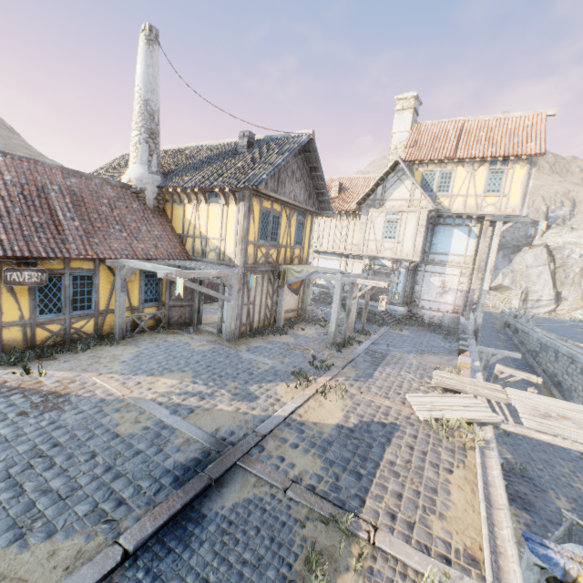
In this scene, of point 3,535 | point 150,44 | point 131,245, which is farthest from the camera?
point 150,44

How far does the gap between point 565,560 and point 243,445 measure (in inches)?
209

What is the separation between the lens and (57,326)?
9.03 meters

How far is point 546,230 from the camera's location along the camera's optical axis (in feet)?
150

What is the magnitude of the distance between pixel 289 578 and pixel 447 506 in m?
2.93

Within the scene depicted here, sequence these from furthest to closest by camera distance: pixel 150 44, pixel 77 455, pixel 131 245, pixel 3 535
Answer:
pixel 150 44, pixel 131 245, pixel 77 455, pixel 3 535

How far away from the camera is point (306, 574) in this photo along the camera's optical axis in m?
3.62

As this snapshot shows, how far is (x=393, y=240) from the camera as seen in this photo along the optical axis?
60.3ft

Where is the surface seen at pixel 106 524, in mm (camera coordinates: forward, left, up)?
(3932, 2500, -3139)

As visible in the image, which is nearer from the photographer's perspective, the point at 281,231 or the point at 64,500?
the point at 64,500

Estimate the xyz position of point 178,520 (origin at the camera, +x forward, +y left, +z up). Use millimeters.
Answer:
(4125, 1605, -3242)

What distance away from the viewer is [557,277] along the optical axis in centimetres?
4225

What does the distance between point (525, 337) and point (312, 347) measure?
19.3 metres

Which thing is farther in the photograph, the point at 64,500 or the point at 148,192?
the point at 148,192

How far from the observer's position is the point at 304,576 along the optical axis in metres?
3.60

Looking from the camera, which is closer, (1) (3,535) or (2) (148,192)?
(1) (3,535)

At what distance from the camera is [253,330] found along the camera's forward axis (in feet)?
41.8

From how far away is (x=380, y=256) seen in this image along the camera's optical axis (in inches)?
743

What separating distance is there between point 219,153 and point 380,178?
32.9ft

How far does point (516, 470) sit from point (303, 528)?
11016 mm

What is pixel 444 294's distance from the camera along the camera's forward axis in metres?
18.1

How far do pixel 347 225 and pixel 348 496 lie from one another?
18.7 m

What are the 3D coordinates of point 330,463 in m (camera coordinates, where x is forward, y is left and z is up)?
(5.54, -0.74, -3.26)
